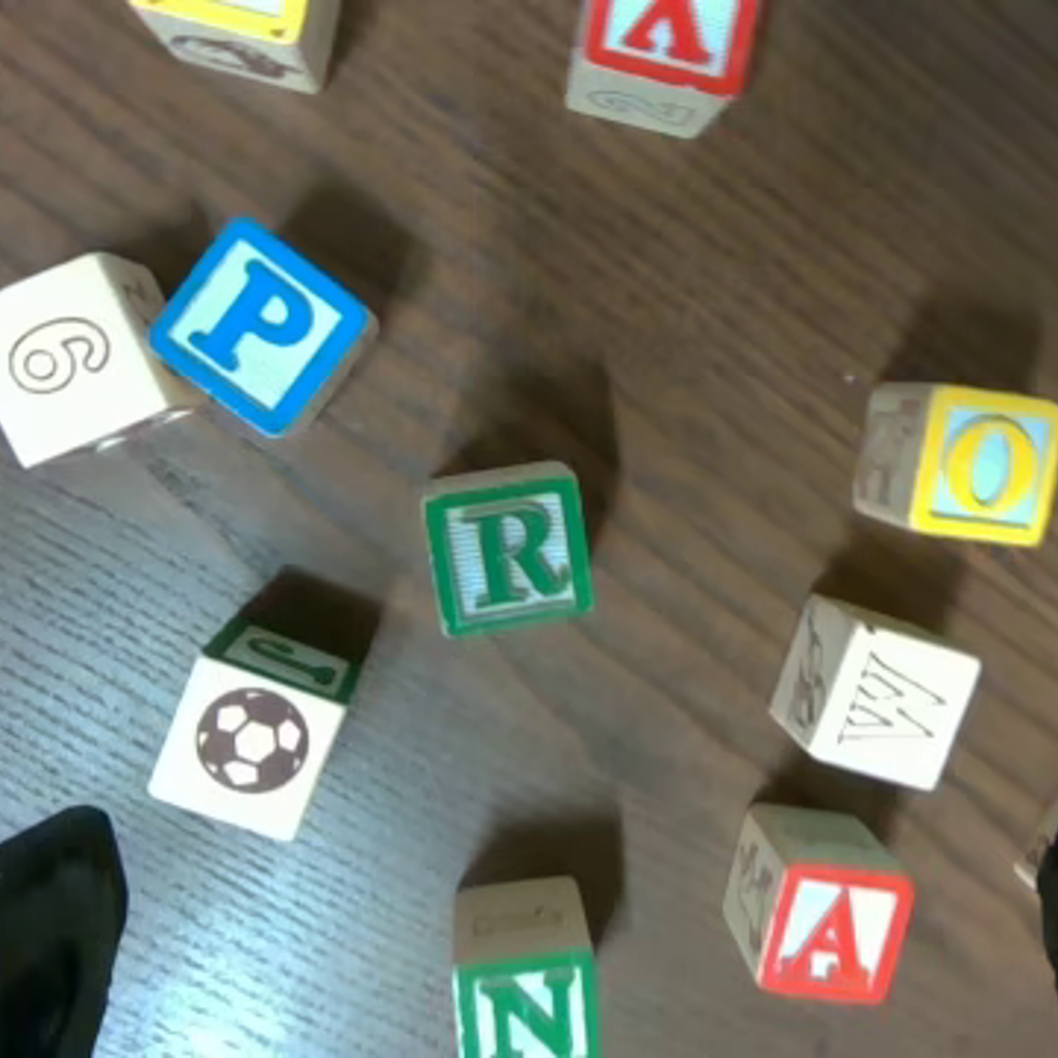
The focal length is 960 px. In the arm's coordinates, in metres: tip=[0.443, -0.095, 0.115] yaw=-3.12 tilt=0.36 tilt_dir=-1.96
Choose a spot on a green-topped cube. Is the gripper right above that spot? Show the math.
Green-topped cube: at (504, 524)
Going straight down, the gripper lands at: (500, 641)
Error right in the image ≈ 0.001 m
Error up in the image ≈ 0.023 m
Image right, in the arm's axes = (cos(yaw), sin(yaw)) = (cos(-3.12), sin(-3.12)) = (-1.000, -0.022)
Image up, in the arm's axes = (-sin(yaw), cos(yaw)) = (0.022, -1.000)
Move = error right · image right + error up · image up = 0.001 · (-1.000, -0.022) + 0.023 · (0.022, -1.000) = (0.000, -0.023) m
Target = tip + move = (0.443, -0.095) + (0.000, -0.023) = (0.443, -0.118) m
Length of the move = √(0.000² + (-0.023)²) = 0.023 m
Lined up (within 0.02 m)? 0.023 ≥ 0.02, so no
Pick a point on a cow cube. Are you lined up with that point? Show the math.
Cow cube: at (818, 891)
Going straight down, the gripper lands at: (500, 641)
Error right in the image ≈ 0.068 m
Error up in the image ≈ -0.056 m
Image right, in the arm's axes = (cos(yaw), sin(yaw)) = (cos(-3.12), sin(-3.12)) = (-1.000, -0.022)
Image up, in the arm's axes = (-sin(yaw), cos(yaw)) = (0.022, -1.000)
Move = error right · image right + error up · image up = 0.068 · (-1.000, -0.022) + (-0.056) · (0.022, -1.000) = (-0.069, 0.055) m
Target = tip + move = (0.443, -0.095) + (-0.069, 0.055) = (0.374, -0.040) m
Length of the move = √((-0.069)² + 0.055²) = 0.088 m
Lined up (within 0.02 m)? 0.088 ≥ 0.02, so no
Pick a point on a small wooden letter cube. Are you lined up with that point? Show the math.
Small wooden letter cube: at (524, 944)
Going straight down, the gripper lands at: (500, 641)
Error right in the image ≈ 0.006 m
Error up in the image ≈ -0.068 m
Image right, in the arm's axes = (cos(yaw), sin(yaw)) = (cos(-3.12), sin(-3.12)) = (-1.000, -0.022)
Image up, in the arm's axes = (-sin(yaw), cos(yaw)) = (0.022, -1.000)
Move = error right · image right + error up · image up = 0.006 · (-1.000, -0.022) + (-0.068) · (0.022, -1.000) = (-0.007, 0.068) m
Target = tip + move = (0.443, -0.095) + (-0.007, 0.068) = (0.436, -0.027) m
Length of the move = √((-0.007)² + 0.068²) = 0.068 m
Lined up (within 0.02 m)? 0.068 ≥ 0.02, so no
